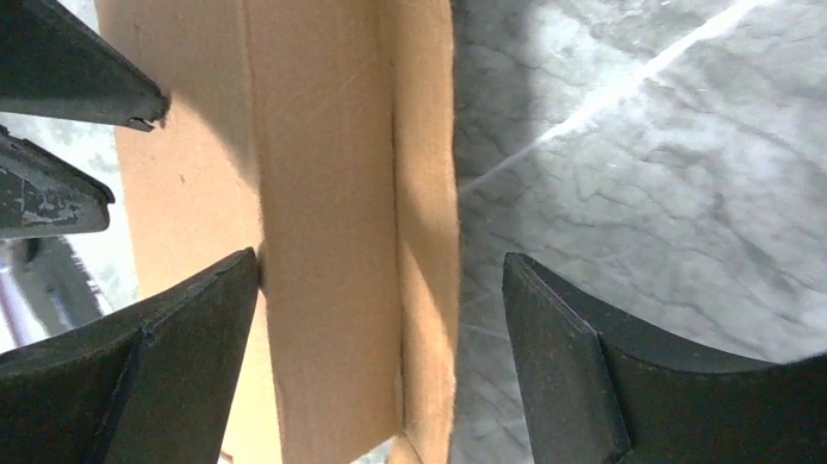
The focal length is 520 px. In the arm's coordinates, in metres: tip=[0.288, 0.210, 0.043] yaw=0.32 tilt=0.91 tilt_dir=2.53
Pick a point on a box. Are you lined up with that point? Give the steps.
Box: at (278, 13)
Going straight down, the gripper lands at: (419, 249)
Offset right in the picture ≈ -0.024 m
Offset up in the picture ≈ 0.069 m
Picture right, in the arm's axes = (cos(yaw), sin(yaw)) = (cos(0.32), sin(0.32)) = (0.949, 0.315)
Picture up, in the arm's axes = (-sin(yaw), cos(yaw)) = (-0.315, 0.949)
Move = offset right × picture right + offset up × picture up = -0.024 × (0.949, 0.315) + 0.069 × (-0.315, 0.949) = (-0.045, 0.058) m
Target = tip + move = (0.288, 0.210) + (-0.045, 0.058) = (0.243, 0.268) m
Distance to move = √((-0.045)² + 0.058²) = 0.073 m
Lined up (within 0.02 m)? 0.073 ≥ 0.02, so no
